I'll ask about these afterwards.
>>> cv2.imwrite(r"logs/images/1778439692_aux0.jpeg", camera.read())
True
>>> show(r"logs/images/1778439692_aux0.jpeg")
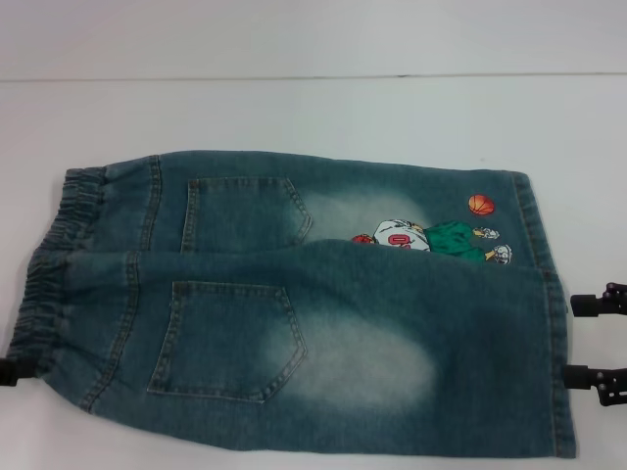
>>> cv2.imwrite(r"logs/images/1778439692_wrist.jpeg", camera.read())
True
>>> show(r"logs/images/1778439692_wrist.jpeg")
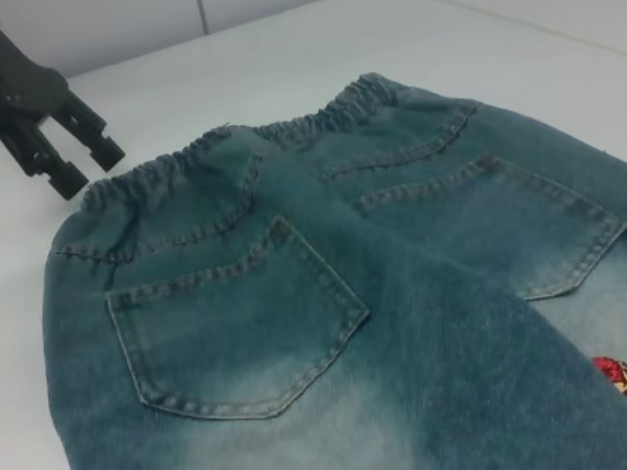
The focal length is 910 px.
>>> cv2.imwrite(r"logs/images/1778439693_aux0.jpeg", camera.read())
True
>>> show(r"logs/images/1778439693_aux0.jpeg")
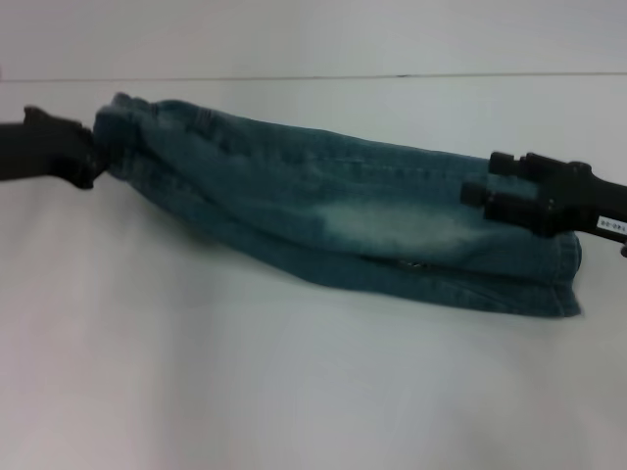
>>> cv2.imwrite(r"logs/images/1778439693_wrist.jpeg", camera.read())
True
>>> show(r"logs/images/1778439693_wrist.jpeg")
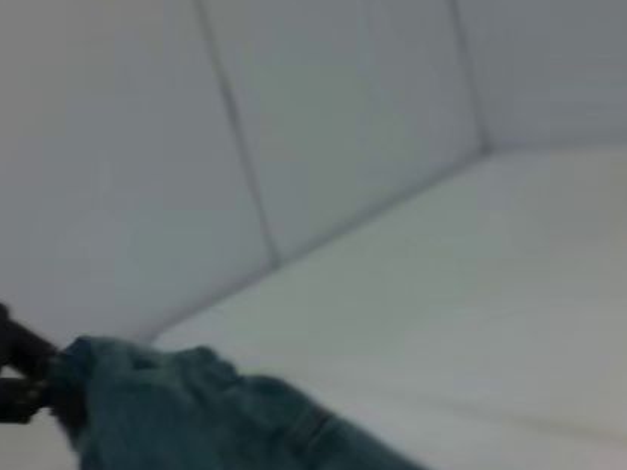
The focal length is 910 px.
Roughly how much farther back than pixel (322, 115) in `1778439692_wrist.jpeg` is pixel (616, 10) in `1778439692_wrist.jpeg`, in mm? by 119mm
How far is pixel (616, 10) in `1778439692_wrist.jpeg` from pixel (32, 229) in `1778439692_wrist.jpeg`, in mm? Around 505mm.
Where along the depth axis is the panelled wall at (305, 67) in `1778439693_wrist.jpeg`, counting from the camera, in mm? About 1046mm.
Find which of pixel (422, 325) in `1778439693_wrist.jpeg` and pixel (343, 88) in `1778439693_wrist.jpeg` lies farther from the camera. Pixel (343, 88) in `1778439693_wrist.jpeg` lies farther out.
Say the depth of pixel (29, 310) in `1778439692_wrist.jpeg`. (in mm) The camera is 517mm from pixel (29, 310) in `1778439692_wrist.jpeg`.
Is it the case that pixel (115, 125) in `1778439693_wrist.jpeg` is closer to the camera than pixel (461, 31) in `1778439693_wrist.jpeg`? Yep
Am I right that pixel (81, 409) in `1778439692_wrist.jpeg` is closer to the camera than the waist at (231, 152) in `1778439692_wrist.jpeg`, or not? Yep
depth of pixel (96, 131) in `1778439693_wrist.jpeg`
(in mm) Around 894mm.
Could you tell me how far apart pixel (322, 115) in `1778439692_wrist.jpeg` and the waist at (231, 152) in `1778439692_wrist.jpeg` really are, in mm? I'd say 94mm.
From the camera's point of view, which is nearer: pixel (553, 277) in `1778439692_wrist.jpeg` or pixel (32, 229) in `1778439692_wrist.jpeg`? The nearer one is pixel (553, 277) in `1778439692_wrist.jpeg`.
